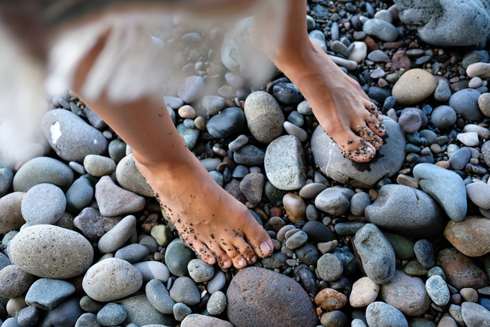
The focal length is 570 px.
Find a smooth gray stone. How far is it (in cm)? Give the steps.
Location: (357, 169)
Opposite edges: (315, 161), (404, 154)
Apparent size = sqrt((404 - 315)^2 + (161 - 154)^2) = 89 px
True size ≈ 12.6 cm
Depth = focal length * true size / apparent size = 570 * 12.6 / 89 = 80.7 cm
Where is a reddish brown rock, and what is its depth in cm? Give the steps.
Location: (330, 299)
Opposite edges: (314, 297), (346, 301)
Apparent size = sqrt((346 - 314)^2 + (301 - 297)^2) = 32 px
True size ≈ 4.0 cm
Depth = focal length * true size / apparent size = 570 * 4.0 / 32 = 71.2 cm
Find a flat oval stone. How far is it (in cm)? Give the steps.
Location: (51, 252)
Opposite edges: (9, 246), (92, 257)
Apparent size = sqrt((92 - 9)^2 + (257 - 246)^2) = 84 px
True size ≈ 10.8 cm
Depth = focal length * true size / apparent size = 570 * 10.8 / 84 = 73.3 cm
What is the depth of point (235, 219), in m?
0.755
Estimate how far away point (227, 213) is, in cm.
75.2
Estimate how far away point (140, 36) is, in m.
0.378
